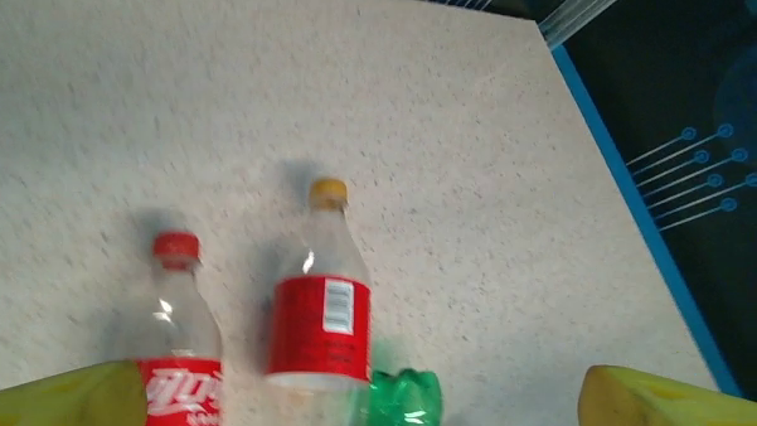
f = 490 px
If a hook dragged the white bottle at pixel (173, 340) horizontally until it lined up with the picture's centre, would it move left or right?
right

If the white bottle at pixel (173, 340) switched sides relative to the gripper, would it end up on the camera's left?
no

